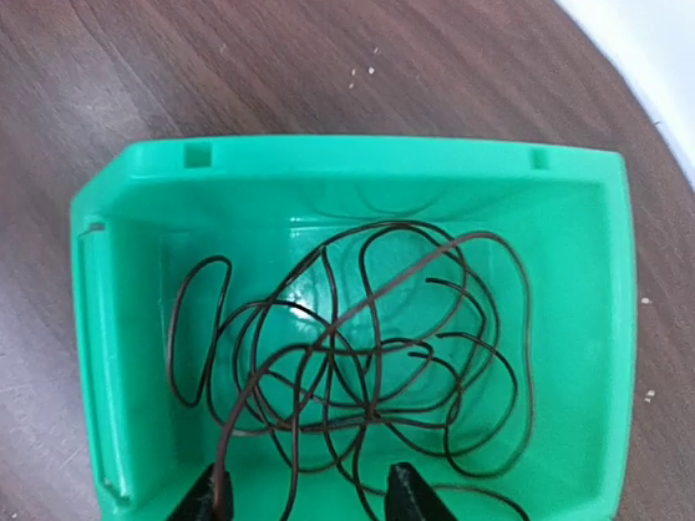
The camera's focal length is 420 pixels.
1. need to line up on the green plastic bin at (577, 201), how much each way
Right by 8.5 centimeters, up by 5.9 centimeters
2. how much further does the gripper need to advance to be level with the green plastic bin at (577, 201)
4.9 centimeters
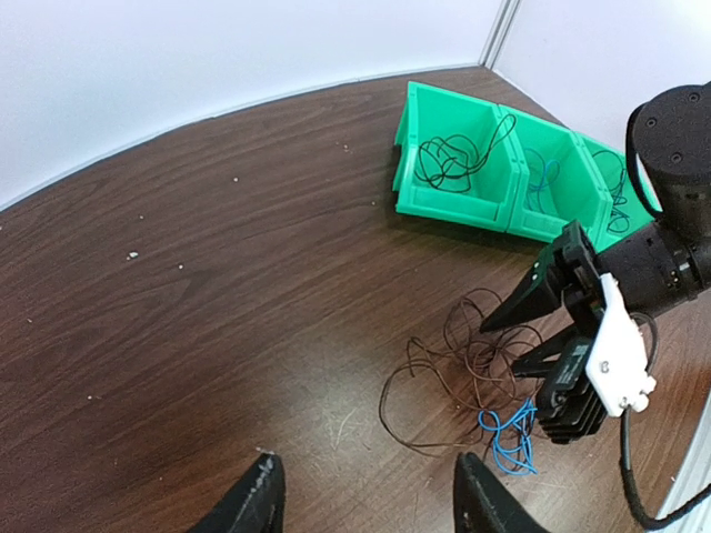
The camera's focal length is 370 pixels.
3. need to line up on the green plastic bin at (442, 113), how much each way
Right by 9.4 centimeters, up by 9.7 centimeters
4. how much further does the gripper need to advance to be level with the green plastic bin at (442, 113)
42.5 centimeters
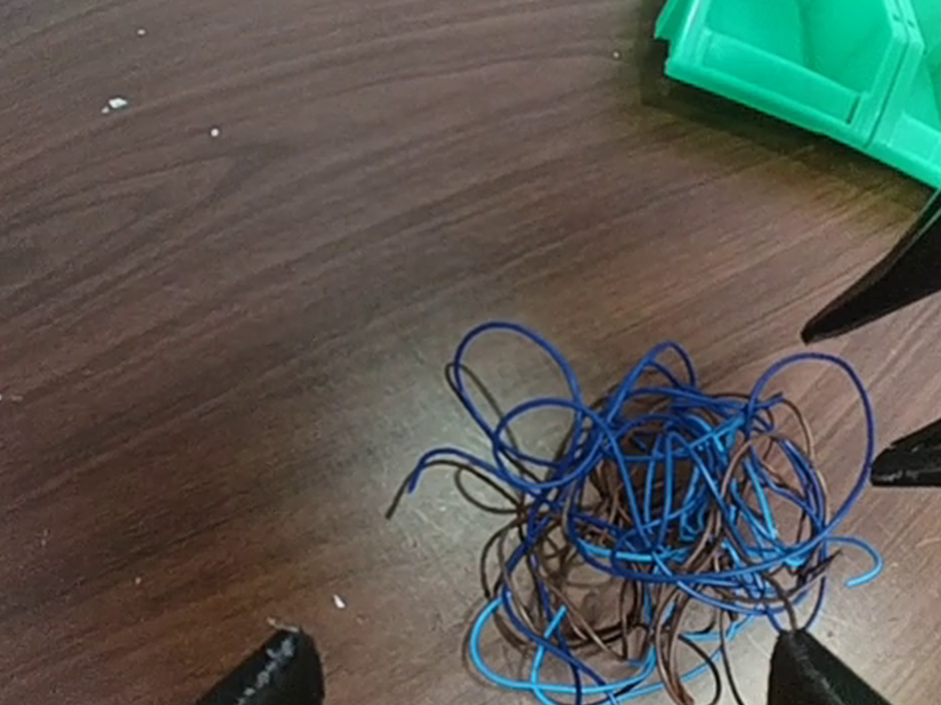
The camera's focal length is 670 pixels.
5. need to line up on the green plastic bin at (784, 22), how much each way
Right by 16.0 centimeters, up by 10.6 centimeters
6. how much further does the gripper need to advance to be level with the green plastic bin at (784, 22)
38.2 centimeters
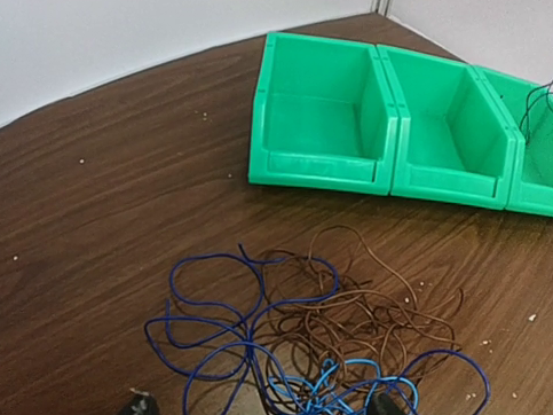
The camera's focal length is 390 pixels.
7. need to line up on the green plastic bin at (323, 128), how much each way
Right by 6.6 centimeters, up by 0.4 centimeters
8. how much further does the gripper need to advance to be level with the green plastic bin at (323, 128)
34.3 centimeters
